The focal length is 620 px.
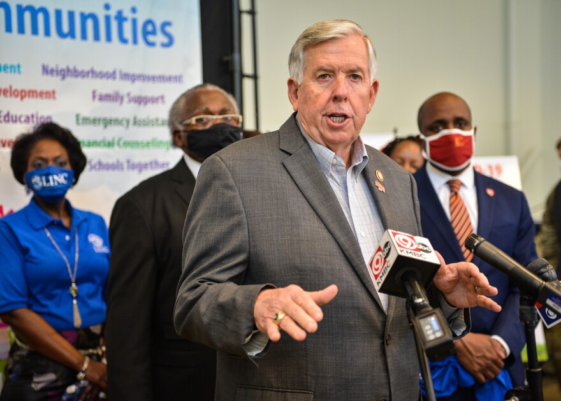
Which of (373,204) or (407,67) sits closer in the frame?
(373,204)

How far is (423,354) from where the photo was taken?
1396 millimetres

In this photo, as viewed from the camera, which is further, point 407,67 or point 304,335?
point 407,67

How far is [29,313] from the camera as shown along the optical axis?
3.19 metres

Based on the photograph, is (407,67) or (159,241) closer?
(159,241)

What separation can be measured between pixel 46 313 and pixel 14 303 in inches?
6.6

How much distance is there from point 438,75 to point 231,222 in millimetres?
6511

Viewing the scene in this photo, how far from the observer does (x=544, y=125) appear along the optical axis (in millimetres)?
8406

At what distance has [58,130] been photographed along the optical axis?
3668 mm

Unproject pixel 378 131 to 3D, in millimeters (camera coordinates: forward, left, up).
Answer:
(7383, -1173, 820)

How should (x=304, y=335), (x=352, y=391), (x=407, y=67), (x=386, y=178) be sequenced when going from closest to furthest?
1. (x=304, y=335)
2. (x=352, y=391)
3. (x=386, y=178)
4. (x=407, y=67)

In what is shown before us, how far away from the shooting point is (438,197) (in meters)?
3.12

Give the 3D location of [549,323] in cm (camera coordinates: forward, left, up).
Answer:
(180, -78, -36)

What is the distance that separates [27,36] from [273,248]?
2.79 m

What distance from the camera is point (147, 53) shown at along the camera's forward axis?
4.27 m

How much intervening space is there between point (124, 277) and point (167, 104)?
6.26 ft

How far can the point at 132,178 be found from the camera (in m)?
4.23

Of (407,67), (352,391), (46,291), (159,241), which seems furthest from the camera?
(407,67)

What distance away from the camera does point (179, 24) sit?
4387mm

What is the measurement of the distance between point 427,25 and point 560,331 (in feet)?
13.7

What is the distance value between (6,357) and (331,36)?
2.93 meters

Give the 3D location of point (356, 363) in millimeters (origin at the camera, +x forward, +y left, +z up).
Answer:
(1812, -223, -477)

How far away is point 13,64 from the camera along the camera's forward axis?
3791mm
